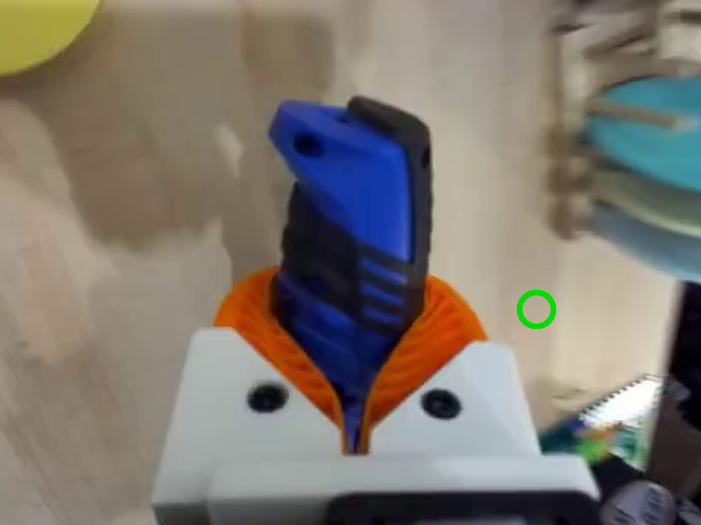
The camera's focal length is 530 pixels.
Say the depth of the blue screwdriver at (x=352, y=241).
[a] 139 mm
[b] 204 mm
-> a
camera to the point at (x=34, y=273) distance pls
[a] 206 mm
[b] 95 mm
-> a
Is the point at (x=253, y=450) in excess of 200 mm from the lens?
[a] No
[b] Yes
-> a
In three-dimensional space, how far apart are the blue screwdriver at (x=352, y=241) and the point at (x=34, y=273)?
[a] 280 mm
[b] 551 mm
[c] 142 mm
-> c
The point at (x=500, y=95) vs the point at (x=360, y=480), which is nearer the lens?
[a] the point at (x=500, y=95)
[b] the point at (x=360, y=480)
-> b
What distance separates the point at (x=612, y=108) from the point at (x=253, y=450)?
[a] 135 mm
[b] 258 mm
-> b
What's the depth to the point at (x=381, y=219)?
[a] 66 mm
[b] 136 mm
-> b
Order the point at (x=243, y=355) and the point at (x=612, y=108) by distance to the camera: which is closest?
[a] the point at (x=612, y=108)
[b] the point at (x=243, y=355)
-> b
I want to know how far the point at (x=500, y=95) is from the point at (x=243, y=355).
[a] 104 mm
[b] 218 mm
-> b
